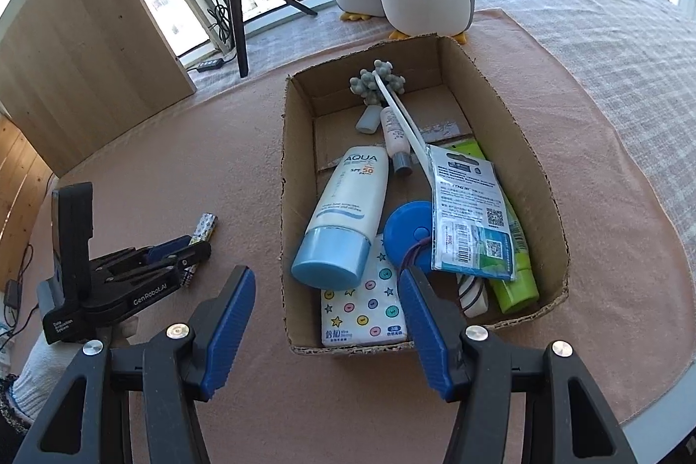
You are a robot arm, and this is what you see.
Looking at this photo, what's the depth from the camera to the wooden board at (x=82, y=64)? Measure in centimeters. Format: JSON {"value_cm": 42.6}
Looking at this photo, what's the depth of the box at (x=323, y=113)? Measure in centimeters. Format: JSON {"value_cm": 33.3}
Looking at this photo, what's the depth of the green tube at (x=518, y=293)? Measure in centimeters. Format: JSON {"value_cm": 15.2}
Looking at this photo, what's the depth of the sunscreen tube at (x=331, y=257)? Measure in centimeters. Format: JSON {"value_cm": 17.0}
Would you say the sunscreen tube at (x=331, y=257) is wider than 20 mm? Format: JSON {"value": true}
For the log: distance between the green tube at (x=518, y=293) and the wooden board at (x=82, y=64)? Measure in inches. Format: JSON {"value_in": 28.9}
